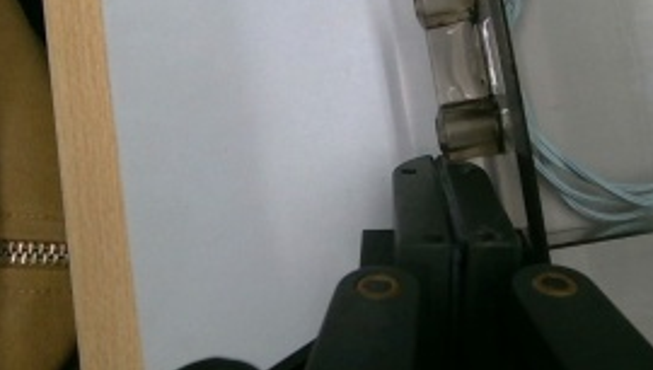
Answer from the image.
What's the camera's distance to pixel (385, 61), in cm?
11.1 centimetres
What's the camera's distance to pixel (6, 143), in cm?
17.5 centimetres
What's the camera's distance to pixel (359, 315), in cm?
6.4 centimetres
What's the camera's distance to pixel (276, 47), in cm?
11.5 centimetres
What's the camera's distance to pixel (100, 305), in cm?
13.8 centimetres
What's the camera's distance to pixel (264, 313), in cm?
11.5 centimetres
